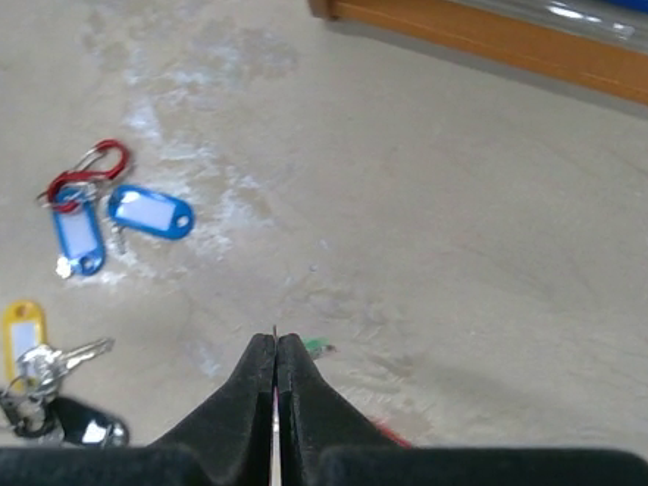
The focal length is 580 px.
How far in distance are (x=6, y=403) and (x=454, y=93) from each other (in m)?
0.282

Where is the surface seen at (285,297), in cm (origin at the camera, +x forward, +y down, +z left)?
(28.7, 2.7, 1.9)

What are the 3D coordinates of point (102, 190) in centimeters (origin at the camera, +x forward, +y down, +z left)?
(30.7, -2.9, 12.0)

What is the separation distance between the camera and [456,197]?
0.943ft

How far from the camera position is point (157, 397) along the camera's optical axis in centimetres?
28.4

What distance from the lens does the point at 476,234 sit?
0.283m

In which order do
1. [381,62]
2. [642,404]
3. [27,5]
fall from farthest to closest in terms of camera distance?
[27,5]
[381,62]
[642,404]

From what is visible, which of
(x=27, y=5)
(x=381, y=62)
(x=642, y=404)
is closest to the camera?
(x=642, y=404)

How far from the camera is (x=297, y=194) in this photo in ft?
0.972

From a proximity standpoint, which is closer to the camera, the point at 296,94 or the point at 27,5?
the point at 296,94

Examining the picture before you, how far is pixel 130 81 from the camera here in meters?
0.318

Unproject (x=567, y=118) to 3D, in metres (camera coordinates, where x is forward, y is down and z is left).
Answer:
(0.289, -0.059, -0.116)

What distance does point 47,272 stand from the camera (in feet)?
0.992

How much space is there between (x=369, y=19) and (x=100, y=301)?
0.645 feet

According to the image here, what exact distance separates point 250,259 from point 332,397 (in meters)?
0.199

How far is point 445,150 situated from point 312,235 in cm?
7.8

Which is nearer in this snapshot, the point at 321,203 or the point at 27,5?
the point at 321,203

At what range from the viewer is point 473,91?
0.297 m

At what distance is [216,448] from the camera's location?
7.3cm

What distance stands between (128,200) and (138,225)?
1.5 centimetres

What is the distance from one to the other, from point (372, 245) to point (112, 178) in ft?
0.467

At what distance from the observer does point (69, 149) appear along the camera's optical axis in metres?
0.314

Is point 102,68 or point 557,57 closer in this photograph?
point 557,57
